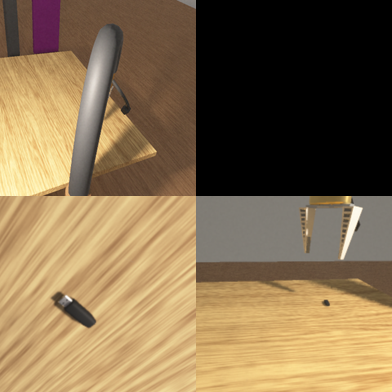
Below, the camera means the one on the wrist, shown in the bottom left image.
Query: is the camera less than 5 inches away from the plug @ 77,311
Result: No.
Query: is the camera less than 10 inches away from the surface at 14,310
Result: Yes.
Query: is the camera less than 10 inches away from the surface at 59,221
Result: Yes.
Query: is the camera less than 20 inches away from the surface at 82,390
Result: Yes.
